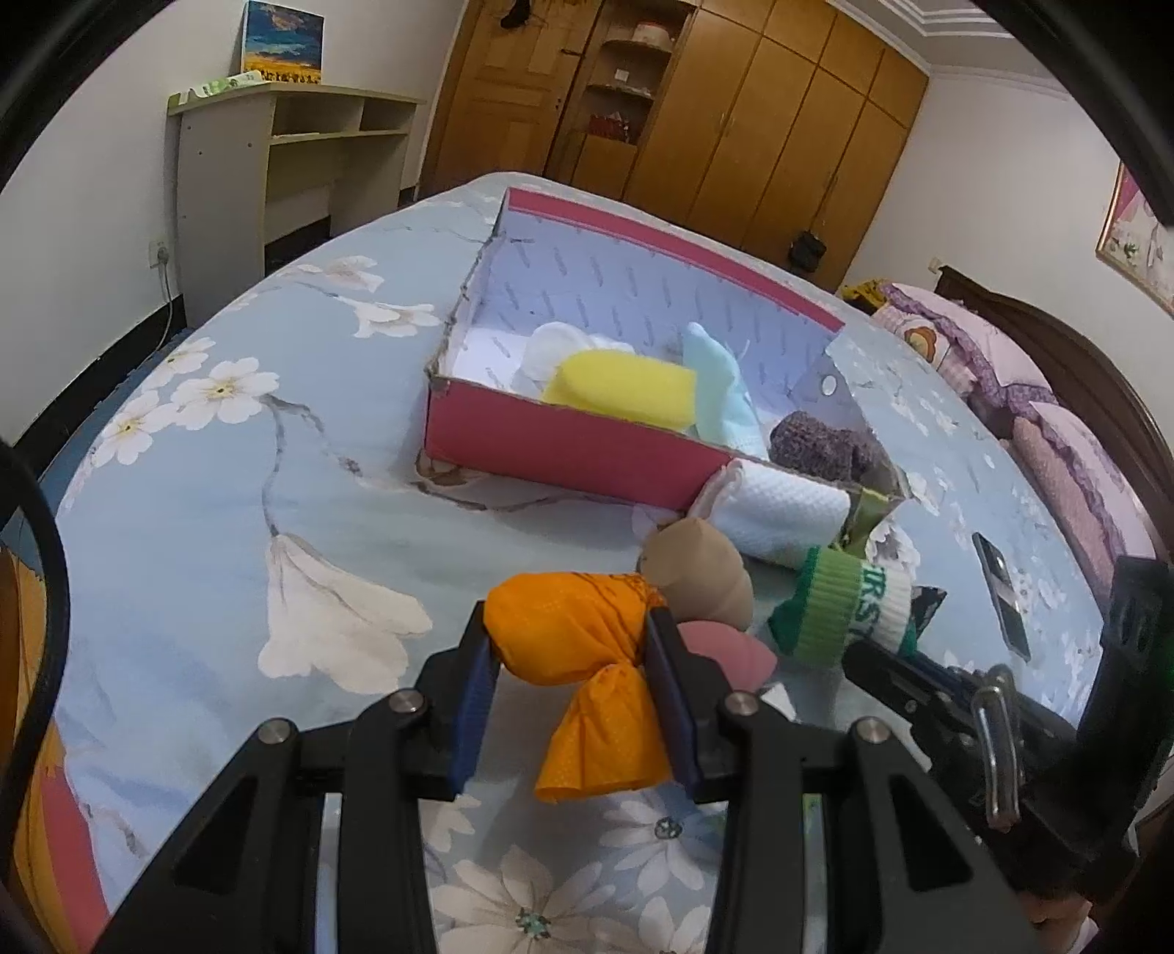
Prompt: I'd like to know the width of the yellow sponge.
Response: 1 inch.

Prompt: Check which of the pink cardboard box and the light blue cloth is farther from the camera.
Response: The light blue cloth.

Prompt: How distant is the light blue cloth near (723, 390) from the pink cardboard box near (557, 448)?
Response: 4 inches.

